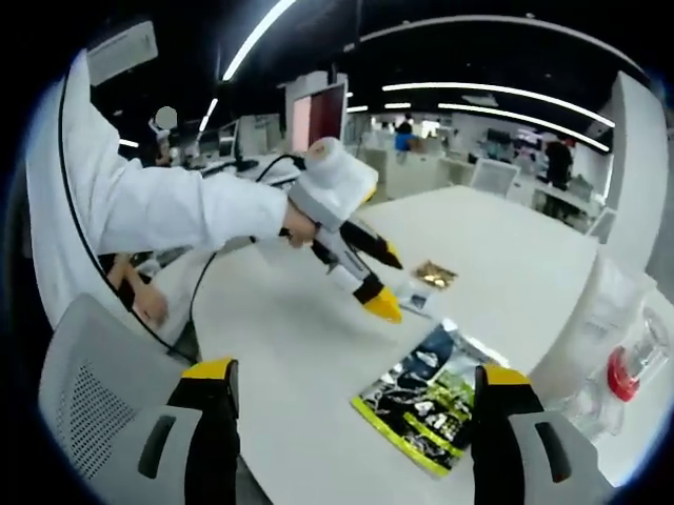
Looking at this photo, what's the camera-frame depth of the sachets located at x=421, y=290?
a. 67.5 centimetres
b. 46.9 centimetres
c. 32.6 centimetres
c
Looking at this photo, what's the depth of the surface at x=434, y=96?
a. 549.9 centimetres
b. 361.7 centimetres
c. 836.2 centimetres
b
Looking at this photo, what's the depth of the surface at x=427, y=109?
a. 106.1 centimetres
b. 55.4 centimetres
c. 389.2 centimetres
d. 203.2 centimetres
c
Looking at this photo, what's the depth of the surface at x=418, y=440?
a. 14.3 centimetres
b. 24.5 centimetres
a
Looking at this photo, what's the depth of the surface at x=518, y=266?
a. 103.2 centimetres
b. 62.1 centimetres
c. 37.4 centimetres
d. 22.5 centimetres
c
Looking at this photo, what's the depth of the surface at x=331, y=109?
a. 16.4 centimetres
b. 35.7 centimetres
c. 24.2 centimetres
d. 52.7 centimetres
d
